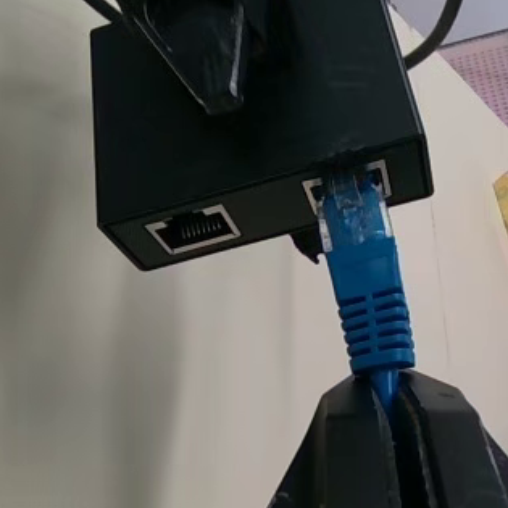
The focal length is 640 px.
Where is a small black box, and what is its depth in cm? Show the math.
Location: (195, 183)
Opposite edges: (95, 151), (404, 68)
Size in the image = sqrt((404 - 95)^2 + (151 - 68)^2) = 320 px
True size: about 6.5 cm
Distance = focal length * true size / size in the image = 640 * 6.5 / 320 = 13.0 cm
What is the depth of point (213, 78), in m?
0.104
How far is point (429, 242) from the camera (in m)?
0.454
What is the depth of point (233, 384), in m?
0.249
